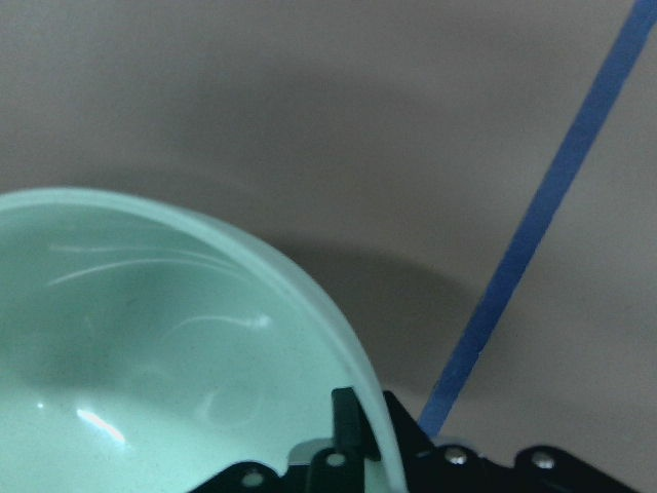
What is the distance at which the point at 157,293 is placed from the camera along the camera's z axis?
0.579 feet

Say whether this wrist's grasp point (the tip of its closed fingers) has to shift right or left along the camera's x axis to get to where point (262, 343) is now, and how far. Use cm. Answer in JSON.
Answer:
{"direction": "left", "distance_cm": 3.8}

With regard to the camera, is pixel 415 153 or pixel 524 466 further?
pixel 415 153

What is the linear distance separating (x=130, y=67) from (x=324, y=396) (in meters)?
0.14

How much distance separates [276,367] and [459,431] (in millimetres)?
76

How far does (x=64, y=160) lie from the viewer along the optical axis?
0.567 ft

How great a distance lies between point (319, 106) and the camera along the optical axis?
0.545 ft

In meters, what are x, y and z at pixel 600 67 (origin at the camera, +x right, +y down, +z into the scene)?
(0.091, -0.061, 0.161)

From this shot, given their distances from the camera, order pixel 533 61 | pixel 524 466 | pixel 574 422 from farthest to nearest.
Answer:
1. pixel 574 422
2. pixel 533 61
3. pixel 524 466

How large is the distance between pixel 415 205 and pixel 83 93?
12.4 cm

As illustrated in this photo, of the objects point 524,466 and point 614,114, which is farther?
point 614,114

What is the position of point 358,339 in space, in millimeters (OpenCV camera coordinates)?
(10, 35, 181)

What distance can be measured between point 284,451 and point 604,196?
5.82 inches

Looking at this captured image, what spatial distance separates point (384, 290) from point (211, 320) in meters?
0.07

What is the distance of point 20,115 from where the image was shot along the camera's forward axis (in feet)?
0.56

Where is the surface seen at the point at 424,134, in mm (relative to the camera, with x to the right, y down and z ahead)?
(33, -40, 167)

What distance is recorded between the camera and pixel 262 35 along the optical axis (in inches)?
6.40

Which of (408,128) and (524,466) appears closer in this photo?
(524,466)

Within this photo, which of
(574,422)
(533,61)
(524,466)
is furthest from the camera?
(574,422)

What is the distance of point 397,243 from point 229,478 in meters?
0.10

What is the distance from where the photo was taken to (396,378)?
0.18 metres

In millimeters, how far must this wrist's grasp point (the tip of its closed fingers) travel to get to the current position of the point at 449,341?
44

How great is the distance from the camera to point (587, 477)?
4.02 inches

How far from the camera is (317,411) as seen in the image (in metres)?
0.17

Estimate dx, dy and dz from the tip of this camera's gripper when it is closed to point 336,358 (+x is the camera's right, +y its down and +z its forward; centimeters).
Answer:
(-1.1, -1.9, 0.7)

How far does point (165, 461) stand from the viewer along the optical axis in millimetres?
182

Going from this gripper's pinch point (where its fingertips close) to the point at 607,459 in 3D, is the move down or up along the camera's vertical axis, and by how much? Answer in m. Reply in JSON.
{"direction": "down", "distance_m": 0.025}
